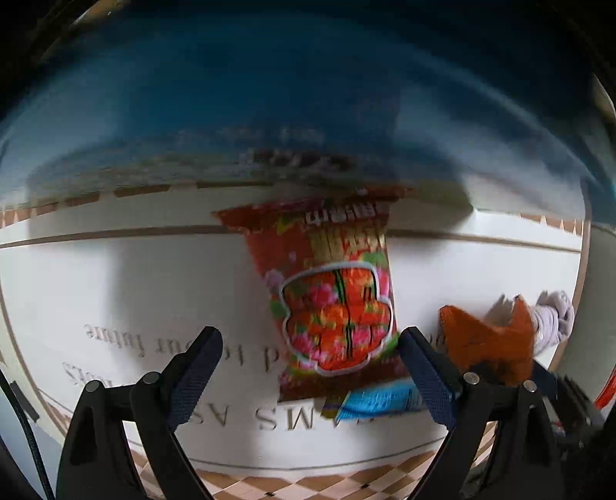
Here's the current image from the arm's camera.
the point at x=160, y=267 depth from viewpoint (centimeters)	10.1
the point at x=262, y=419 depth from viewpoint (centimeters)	12.4
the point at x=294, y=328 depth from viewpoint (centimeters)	10.3
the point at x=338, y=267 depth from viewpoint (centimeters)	9.9
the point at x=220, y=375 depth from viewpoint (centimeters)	11.5
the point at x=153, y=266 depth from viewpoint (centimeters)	10.0
